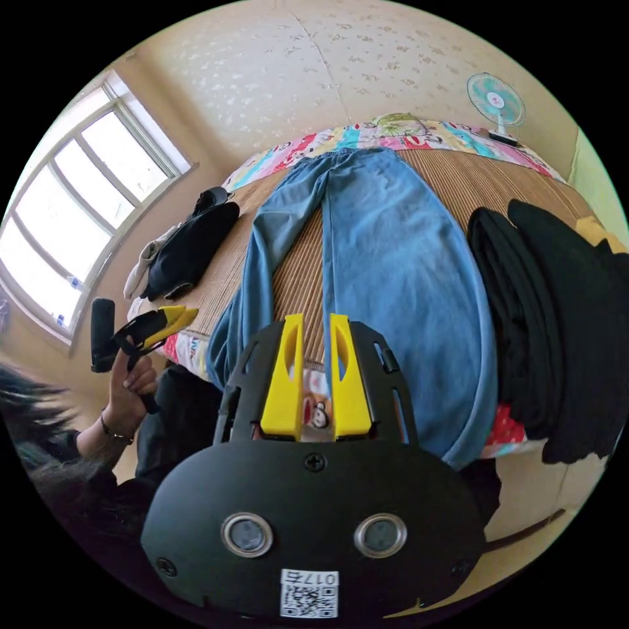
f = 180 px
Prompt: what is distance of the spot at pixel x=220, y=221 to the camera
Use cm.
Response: 57.2 centimeters.

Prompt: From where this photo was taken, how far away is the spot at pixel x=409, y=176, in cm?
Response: 39.1 centimeters.

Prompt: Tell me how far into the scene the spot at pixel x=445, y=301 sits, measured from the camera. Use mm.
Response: 218 millimeters.

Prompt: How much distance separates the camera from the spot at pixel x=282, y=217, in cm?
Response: 42.9 centimeters.

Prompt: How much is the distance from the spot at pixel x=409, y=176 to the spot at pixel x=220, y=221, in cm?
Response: 65.2 centimeters.

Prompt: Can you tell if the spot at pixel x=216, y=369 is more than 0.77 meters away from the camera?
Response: No.

